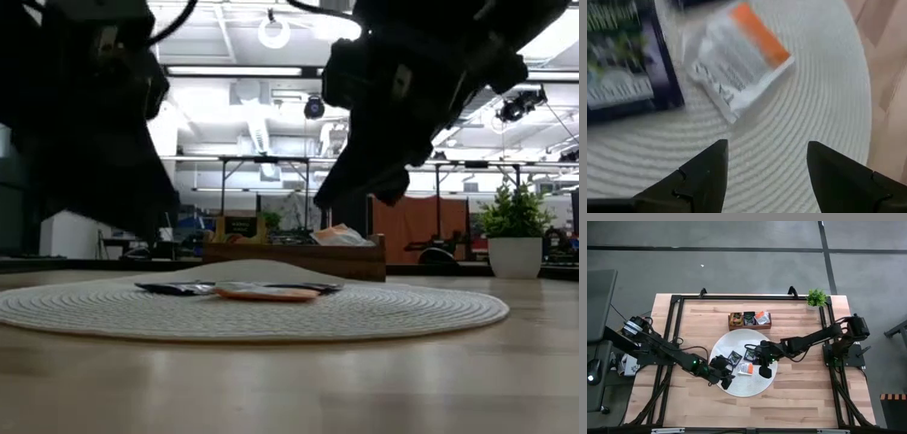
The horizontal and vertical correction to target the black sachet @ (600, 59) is 9.4 cm left and 3.8 cm up.
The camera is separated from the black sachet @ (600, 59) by 13.0 cm.
